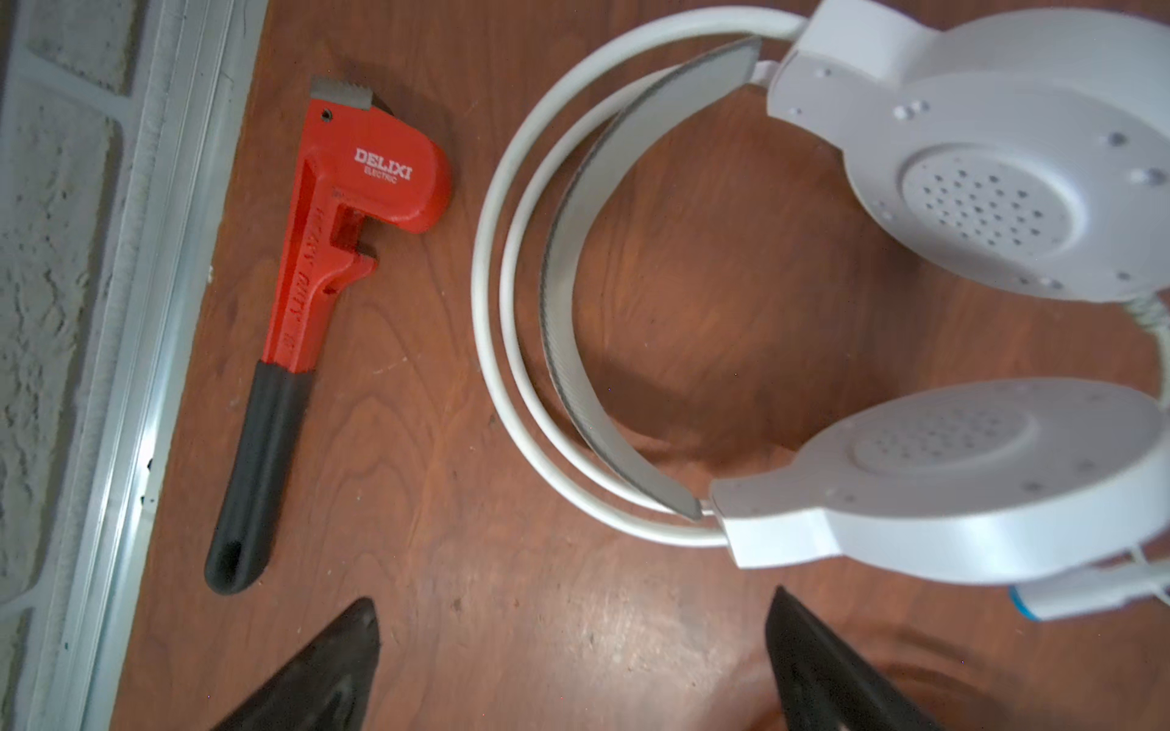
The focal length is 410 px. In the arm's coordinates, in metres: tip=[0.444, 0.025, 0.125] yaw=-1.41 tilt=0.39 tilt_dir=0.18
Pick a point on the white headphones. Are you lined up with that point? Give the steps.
White headphones: at (997, 125)
Going straight down, the gripper lands at: (572, 503)
Offset right in the image ≈ 0.121 m
Offset up in the image ≈ 0.114 m
Image right, in the arm's axes = (cos(yaw), sin(yaw)) = (cos(-1.41), sin(-1.41)) = (0.160, -0.987)
Image up, in the arm's axes = (-sin(yaw), cos(yaw)) = (0.987, 0.160)
Move = offset right × image right + offset up × image up = 0.121 × (0.160, -0.987) + 0.114 × (0.987, 0.160) = (0.132, -0.101) m
New position = tip + move = (0.444, 0.025) + (0.132, -0.101) = (0.576, -0.076) m
Length of the move = √(0.132² + (-0.101)²) = 0.166 m
Lined up (within 0.02 m)? 0.166 ≥ 0.02, so no
